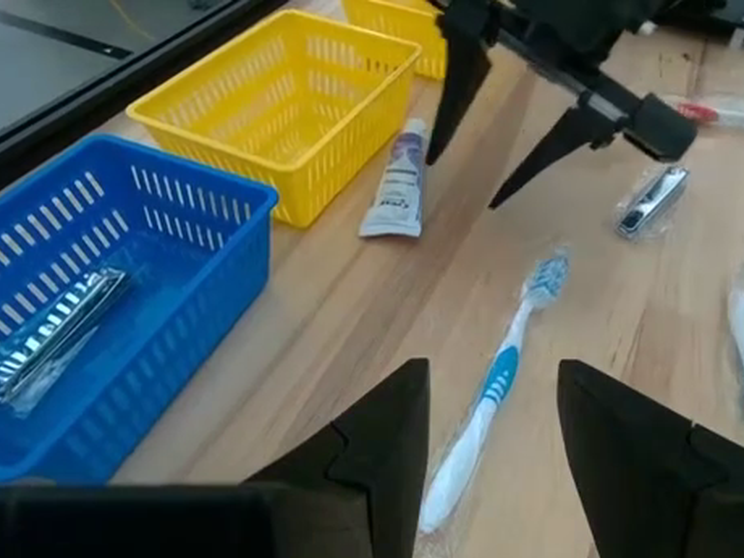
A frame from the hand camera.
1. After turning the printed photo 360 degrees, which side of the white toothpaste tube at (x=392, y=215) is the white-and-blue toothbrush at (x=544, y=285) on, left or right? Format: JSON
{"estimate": "right"}
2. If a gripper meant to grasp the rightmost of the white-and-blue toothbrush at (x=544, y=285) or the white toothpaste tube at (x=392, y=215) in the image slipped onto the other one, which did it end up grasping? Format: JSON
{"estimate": "the white toothpaste tube"}
